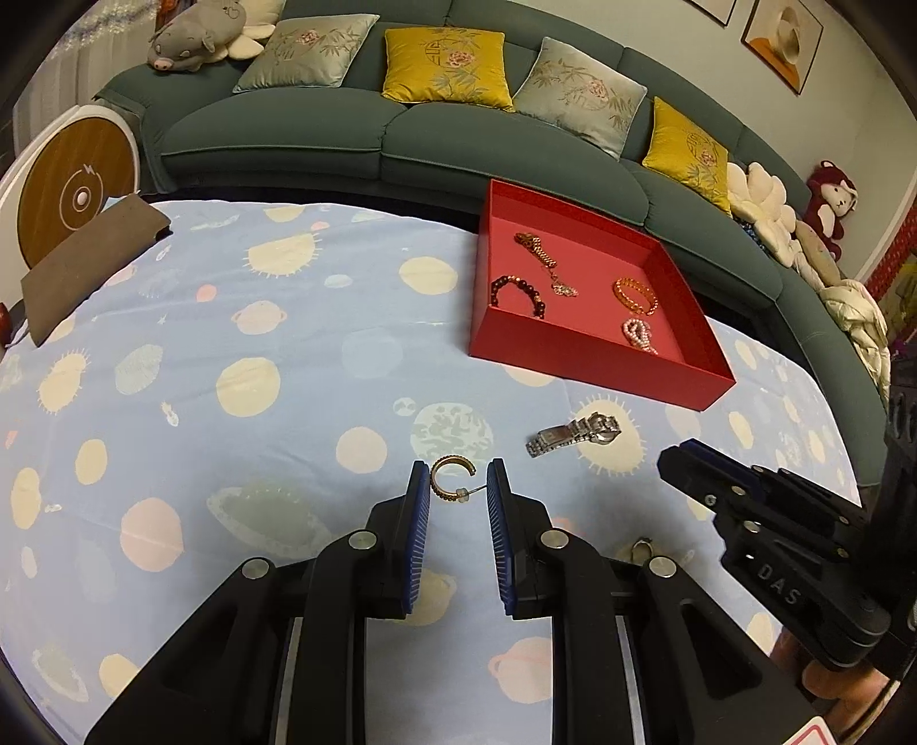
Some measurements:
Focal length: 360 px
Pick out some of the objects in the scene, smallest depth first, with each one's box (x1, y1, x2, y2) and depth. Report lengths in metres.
red box: [469, 180, 735, 411], 0.227 m
silver wristwatch: [526, 412, 621, 458], 0.241 m
gold bracelet: [514, 232, 578, 297], 0.360 m
yellow cushion: [642, 97, 731, 216], 0.896 m

